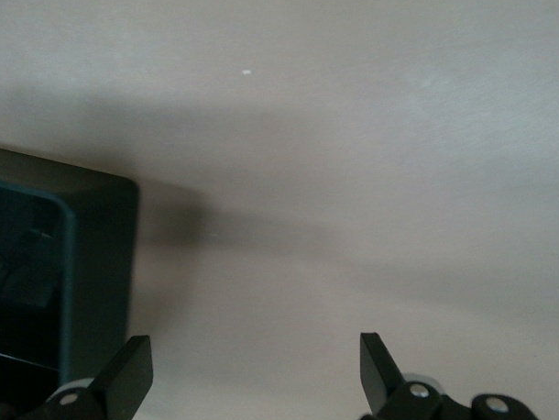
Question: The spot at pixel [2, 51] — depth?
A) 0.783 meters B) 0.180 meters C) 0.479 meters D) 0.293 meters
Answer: D) 0.293 meters

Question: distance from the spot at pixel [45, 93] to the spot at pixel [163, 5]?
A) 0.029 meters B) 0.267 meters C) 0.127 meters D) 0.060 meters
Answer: C) 0.127 meters

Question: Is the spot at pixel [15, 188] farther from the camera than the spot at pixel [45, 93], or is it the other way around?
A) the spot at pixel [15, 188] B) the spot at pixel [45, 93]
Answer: B) the spot at pixel [45, 93]

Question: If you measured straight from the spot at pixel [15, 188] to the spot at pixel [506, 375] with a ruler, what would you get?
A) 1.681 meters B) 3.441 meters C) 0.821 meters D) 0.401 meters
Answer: D) 0.401 meters

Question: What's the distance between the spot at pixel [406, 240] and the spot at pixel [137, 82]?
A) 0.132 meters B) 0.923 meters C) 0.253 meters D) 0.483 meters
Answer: C) 0.253 meters

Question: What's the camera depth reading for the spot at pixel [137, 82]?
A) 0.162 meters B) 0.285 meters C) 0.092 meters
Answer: B) 0.285 meters

